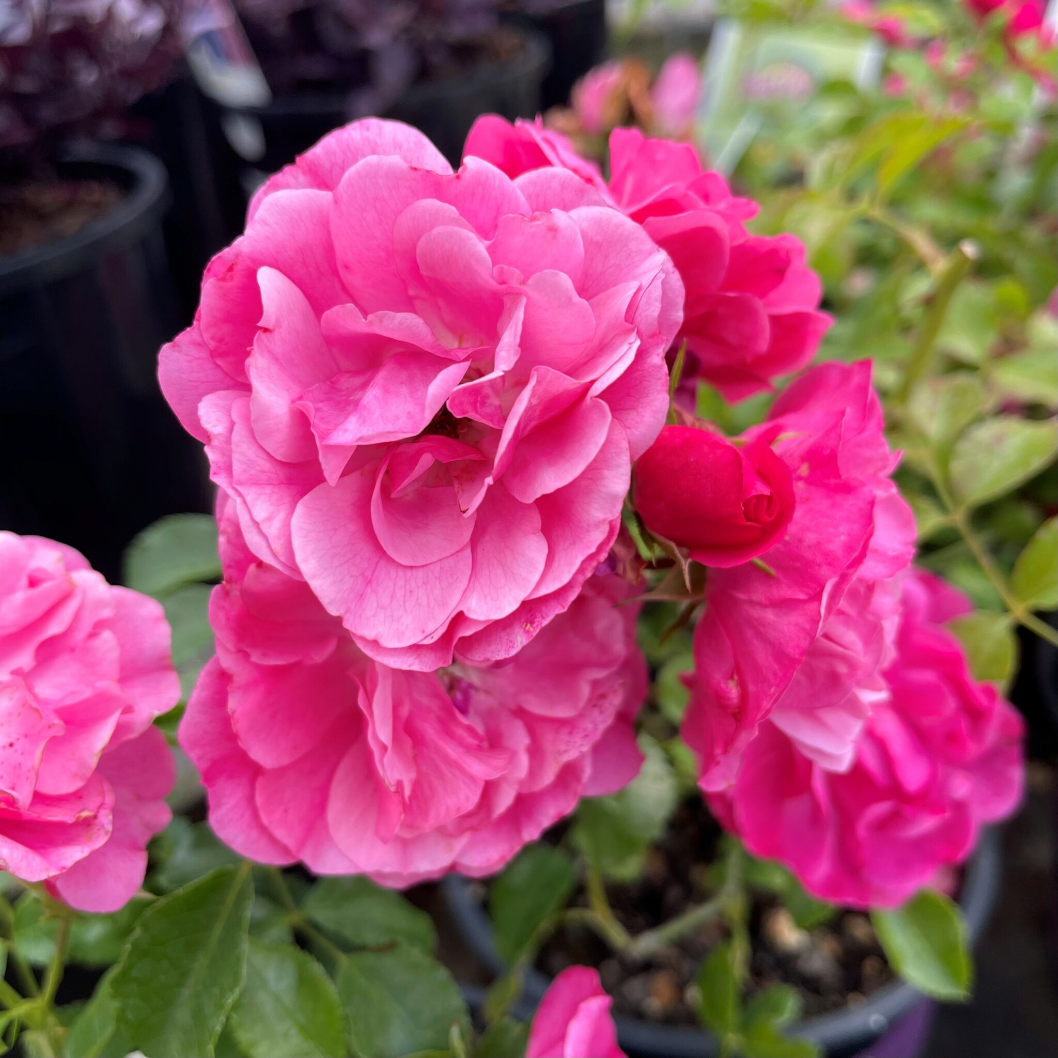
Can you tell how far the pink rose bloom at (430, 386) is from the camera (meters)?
approximately 0.199 meters
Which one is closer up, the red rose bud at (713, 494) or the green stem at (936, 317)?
the red rose bud
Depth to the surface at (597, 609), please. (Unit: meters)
approximately 0.224 meters
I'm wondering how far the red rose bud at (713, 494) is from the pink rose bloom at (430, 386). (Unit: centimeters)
approximately 4.4 centimeters
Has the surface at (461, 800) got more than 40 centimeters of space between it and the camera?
no
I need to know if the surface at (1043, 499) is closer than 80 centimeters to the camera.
yes
